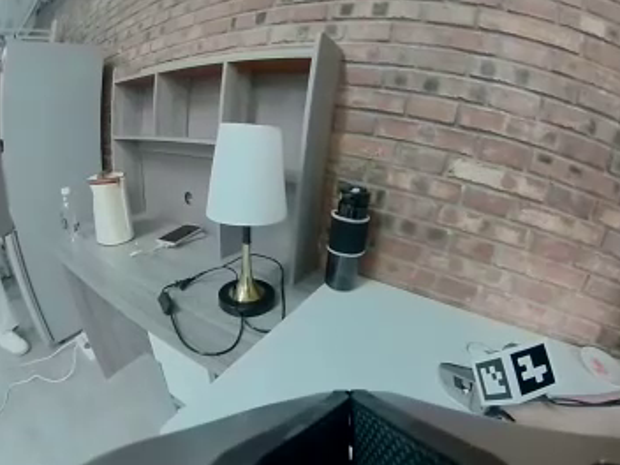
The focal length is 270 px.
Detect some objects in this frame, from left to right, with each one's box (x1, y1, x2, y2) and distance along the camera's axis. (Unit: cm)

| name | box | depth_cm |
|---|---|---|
| white electric kettle | [88, 173, 134, 247] | 68.3 |
| grey wooden shelf | [111, 35, 342, 282] | 70.1 |
| smartphone | [159, 224, 204, 248] | 83.3 |
| white table lamp | [206, 123, 287, 317] | 43.5 |
| grey partition panel | [220, 63, 252, 123] | 61.1 |
| grey partition panel | [292, 35, 342, 278] | 52.3 |
| black tumbler bottle | [326, 187, 370, 291] | 58.2 |

